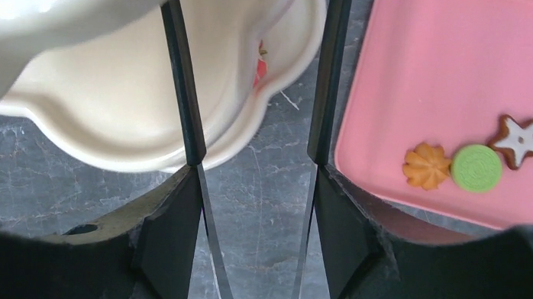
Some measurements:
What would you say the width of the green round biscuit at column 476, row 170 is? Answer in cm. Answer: 4.5 cm, roughly.
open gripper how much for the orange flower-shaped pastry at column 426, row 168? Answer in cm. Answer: Maybe 4.0 cm.
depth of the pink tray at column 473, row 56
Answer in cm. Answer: Somewhere near 30.7 cm.
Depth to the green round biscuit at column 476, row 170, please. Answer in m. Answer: Somewhere near 0.299 m.
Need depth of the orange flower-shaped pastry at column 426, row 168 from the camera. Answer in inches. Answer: Around 11.7 in.
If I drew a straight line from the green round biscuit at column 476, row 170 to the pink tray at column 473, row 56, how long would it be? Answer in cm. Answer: approx 10.7 cm
